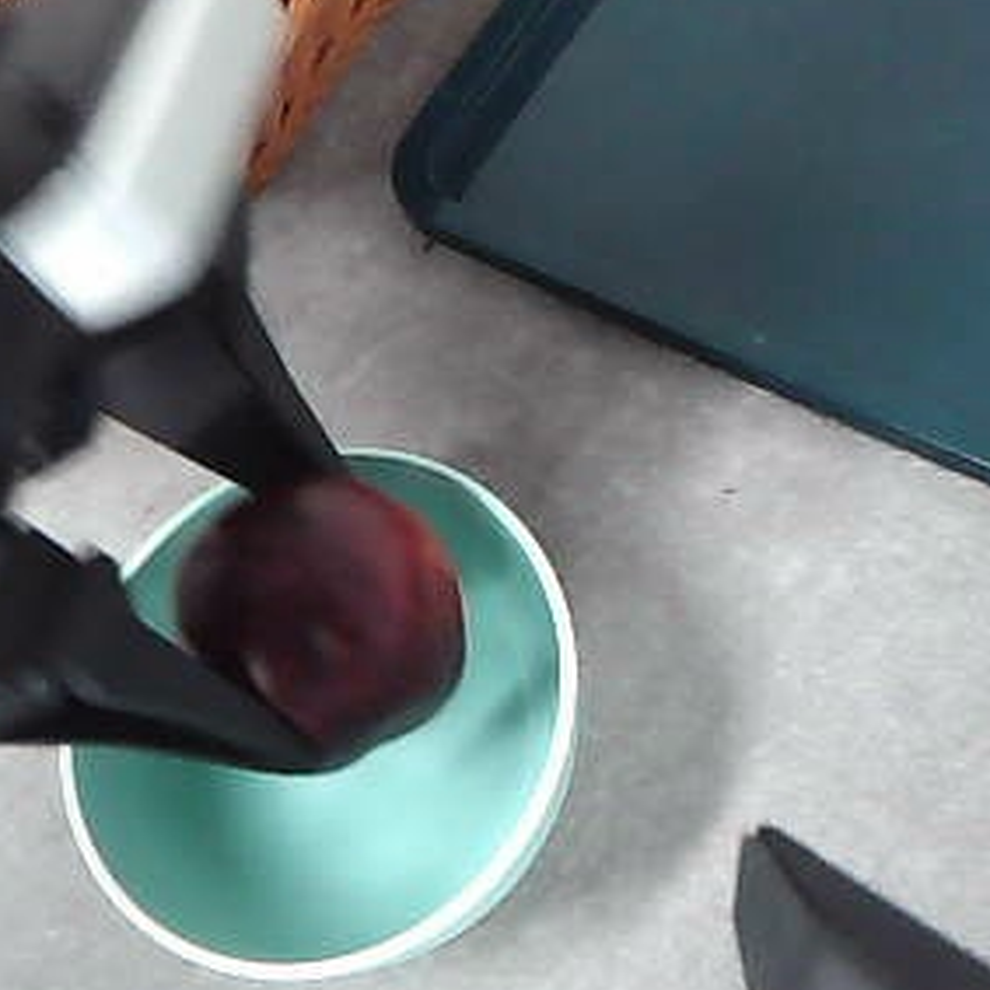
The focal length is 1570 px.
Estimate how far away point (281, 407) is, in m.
0.285
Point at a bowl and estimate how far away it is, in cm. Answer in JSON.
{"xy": [330, 844], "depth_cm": 38.3}
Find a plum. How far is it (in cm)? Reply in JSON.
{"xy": [327, 610], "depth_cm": 27.7}
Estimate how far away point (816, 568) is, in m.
0.370
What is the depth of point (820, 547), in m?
0.372
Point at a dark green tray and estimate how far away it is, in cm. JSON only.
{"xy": [925, 162], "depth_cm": 40.2}
